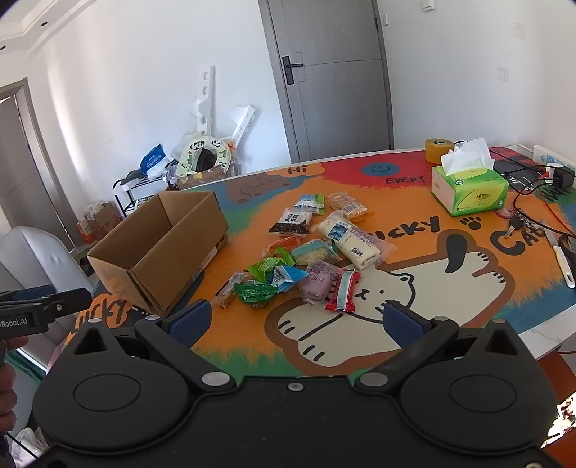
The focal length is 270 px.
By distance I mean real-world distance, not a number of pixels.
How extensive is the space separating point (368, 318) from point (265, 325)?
0.123 meters

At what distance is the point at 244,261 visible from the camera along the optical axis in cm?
42.4

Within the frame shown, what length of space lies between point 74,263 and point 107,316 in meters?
0.649

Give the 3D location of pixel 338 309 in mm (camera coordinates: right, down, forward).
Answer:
(51, 86, 310)

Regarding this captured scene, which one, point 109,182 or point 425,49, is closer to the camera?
point 425,49

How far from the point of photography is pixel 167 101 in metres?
1.769

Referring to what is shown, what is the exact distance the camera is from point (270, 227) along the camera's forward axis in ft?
1.607

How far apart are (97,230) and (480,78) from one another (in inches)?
121.82

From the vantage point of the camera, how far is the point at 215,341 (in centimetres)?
30.4

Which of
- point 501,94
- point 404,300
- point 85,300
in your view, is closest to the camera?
point 85,300

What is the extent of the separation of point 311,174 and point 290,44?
155.8 centimetres

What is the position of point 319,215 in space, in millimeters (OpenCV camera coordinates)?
(44, -39, 489)

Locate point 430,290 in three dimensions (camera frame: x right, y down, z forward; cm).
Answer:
(17.0, 6.7, 30.4)

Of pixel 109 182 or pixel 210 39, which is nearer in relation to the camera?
pixel 210 39

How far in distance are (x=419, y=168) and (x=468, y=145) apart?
0.631ft

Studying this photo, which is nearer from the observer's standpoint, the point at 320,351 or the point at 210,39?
the point at 320,351

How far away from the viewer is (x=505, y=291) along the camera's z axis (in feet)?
0.877

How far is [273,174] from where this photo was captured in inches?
28.01

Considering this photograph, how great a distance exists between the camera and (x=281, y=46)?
5.254 ft

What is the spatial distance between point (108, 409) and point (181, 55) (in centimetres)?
224.3

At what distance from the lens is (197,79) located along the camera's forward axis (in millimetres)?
1696

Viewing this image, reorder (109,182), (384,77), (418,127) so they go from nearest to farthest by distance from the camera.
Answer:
(418,127) < (384,77) < (109,182)

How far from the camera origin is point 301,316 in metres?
0.316
